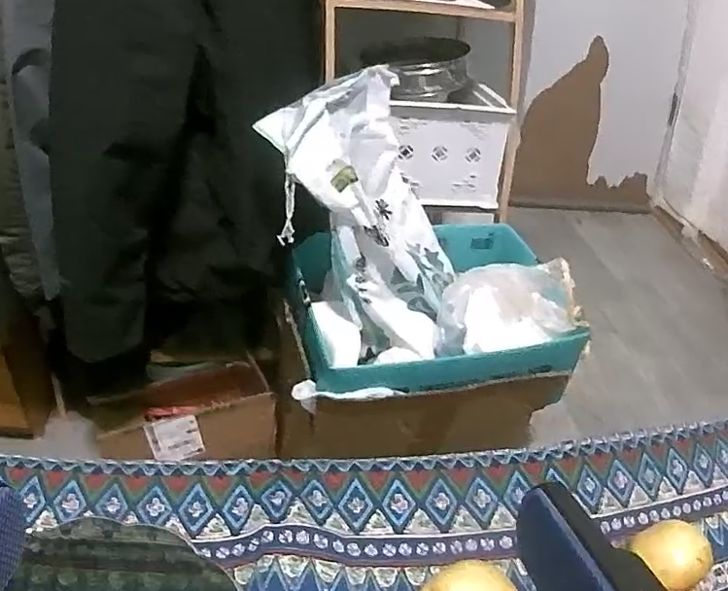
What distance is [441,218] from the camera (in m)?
0.940

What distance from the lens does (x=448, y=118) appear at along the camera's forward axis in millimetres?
846

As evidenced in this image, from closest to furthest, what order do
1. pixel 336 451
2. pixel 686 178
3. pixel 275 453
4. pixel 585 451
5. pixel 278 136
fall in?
1. pixel 585 451
2. pixel 278 136
3. pixel 336 451
4. pixel 275 453
5. pixel 686 178

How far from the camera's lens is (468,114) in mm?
845

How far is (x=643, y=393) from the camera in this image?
3.922 ft

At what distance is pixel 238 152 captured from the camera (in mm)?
660

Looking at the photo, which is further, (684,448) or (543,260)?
(543,260)

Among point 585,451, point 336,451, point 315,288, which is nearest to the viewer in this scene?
point 585,451

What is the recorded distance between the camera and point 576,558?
89 mm

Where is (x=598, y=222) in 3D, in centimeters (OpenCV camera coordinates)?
(78.5, -24.2, 187.1)

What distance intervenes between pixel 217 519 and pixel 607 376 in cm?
102.3

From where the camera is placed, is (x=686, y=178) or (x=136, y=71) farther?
(x=686, y=178)

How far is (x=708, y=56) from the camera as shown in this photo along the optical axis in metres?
1.601

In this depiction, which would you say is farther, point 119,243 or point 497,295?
point 497,295

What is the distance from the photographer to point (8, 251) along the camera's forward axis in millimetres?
620

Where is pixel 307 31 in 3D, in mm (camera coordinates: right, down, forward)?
(-68, -367, 771)

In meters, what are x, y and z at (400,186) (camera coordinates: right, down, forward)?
(0.052, -0.147, 0.797)

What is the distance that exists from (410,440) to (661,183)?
1.672 m

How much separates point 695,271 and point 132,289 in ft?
5.483

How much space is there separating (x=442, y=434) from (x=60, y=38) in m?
0.643

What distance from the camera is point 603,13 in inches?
62.13

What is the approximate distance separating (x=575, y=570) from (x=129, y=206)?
1.998 feet

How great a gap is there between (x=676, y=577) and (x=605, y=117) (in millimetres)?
1689
